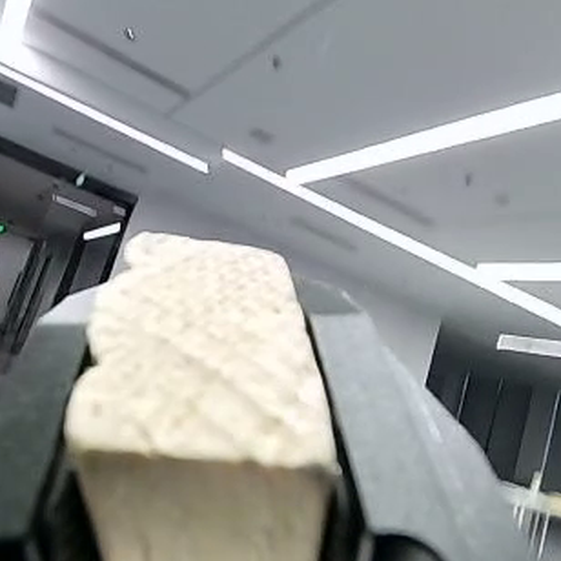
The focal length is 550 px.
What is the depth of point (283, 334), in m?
0.07
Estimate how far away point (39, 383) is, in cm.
6.9
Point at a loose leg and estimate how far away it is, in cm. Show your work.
Position in the image: (190, 458)
Edges: (73, 464), (336, 464)
Size in the image = 336 - 73 = 263 px
Physical size ≈ 2.9 cm
Distance = focal length × physical size / size in the image = 550 × 2.9 / 263 = 6.1 cm
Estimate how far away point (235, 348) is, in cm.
7.1
